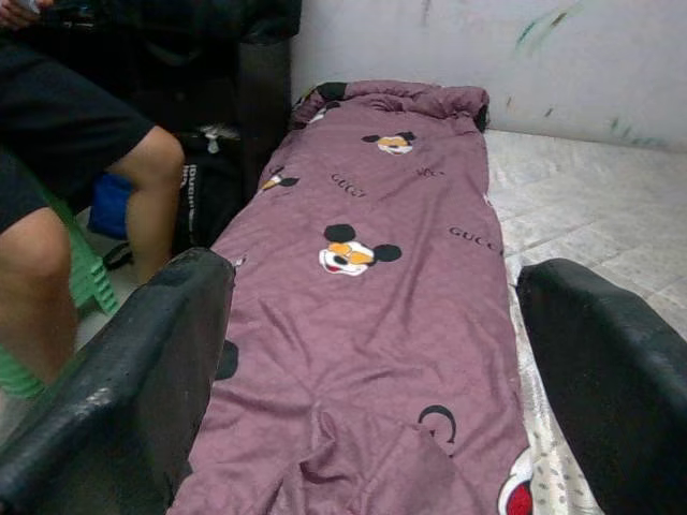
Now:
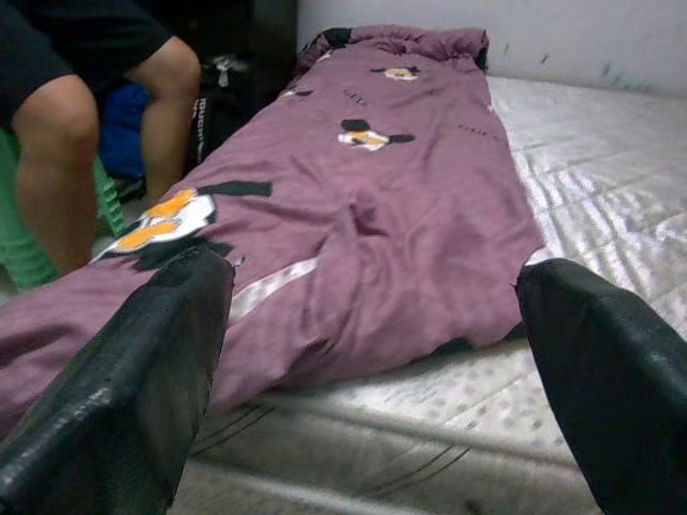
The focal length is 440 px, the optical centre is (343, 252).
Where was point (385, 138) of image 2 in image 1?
[370, 253]
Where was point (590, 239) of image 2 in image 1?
hidden
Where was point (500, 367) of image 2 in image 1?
out of view
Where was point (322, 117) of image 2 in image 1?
[306, 220]
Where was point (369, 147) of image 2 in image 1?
[351, 271]
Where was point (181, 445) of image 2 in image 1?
on the gripper
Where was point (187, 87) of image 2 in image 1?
[170, 176]
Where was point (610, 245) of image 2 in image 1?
hidden
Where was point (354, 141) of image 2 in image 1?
[336, 260]
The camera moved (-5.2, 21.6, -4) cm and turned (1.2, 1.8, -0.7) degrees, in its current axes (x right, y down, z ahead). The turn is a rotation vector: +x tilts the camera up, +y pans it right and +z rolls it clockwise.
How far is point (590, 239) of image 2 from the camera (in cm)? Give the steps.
In image 1: hidden, so can't triangulate
Depth ≈ 56.0 cm
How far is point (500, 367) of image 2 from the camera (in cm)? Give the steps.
In image 1: out of view, so can't triangulate
Depth ≈ 36.8 cm
